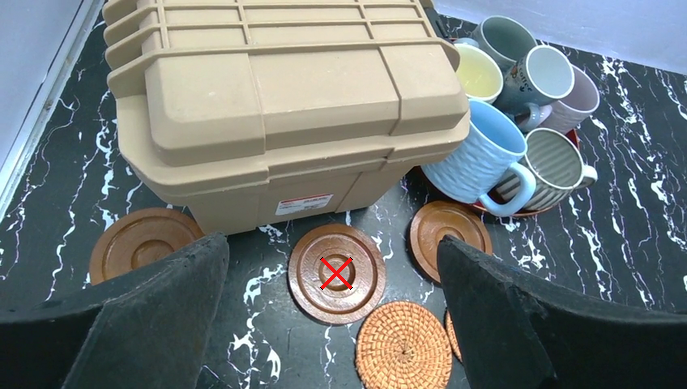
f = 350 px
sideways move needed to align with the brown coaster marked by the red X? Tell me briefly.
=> It comes to 0.2 cm right.
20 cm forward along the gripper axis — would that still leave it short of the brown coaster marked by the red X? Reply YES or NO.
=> NO
